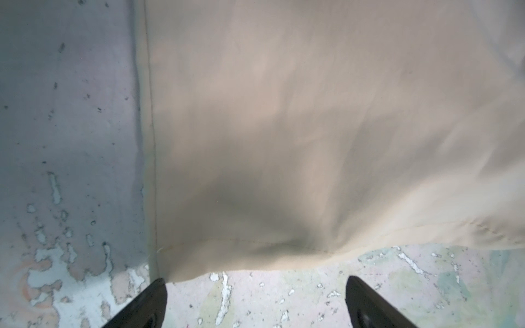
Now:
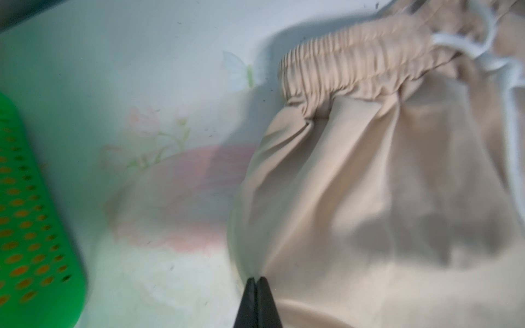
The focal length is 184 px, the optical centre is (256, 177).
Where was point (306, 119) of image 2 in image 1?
out of view
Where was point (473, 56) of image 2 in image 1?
out of view
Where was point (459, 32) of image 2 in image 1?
out of view
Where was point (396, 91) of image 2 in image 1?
out of view
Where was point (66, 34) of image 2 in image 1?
out of view
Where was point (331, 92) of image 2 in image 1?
out of view
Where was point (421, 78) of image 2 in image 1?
out of view
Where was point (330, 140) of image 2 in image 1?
out of view
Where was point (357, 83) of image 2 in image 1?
out of view
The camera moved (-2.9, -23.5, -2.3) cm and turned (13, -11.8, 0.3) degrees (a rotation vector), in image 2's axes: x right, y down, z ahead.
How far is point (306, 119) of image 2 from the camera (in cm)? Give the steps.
Match in image 1: out of view, so can't triangulate
Estimated depth ≈ 13.1 cm
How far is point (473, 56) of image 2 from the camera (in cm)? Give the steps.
Match in image 1: out of view, so can't triangulate
Estimated depth ≈ 12.0 cm
